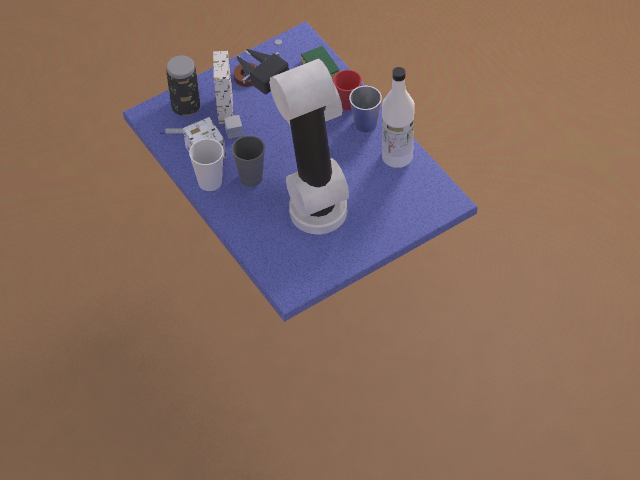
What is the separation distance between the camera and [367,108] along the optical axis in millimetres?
4121

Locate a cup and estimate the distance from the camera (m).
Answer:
[207, 163], 4.018 m

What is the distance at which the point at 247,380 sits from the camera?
458.5 centimetres

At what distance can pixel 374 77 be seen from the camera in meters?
5.238

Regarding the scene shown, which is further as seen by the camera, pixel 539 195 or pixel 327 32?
pixel 327 32

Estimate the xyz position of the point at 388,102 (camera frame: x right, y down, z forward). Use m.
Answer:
(0.159, -0.320, 3.887)

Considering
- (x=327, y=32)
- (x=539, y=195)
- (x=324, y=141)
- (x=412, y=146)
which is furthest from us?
(x=327, y=32)

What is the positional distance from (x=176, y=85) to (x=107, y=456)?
105.3cm

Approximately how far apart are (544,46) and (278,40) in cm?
129.4

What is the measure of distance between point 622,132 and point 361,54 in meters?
0.859

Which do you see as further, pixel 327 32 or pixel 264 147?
pixel 327 32

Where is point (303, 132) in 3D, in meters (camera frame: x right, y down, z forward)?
(-0.037, -0.240, 3.724)

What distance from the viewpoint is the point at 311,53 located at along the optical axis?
166.77 inches

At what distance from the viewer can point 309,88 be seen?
11.940 feet

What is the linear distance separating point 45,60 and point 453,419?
71.66 inches

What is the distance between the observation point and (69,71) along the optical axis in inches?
208.18

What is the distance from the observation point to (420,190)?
13.115ft

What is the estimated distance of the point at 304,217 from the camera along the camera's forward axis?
3.914 m
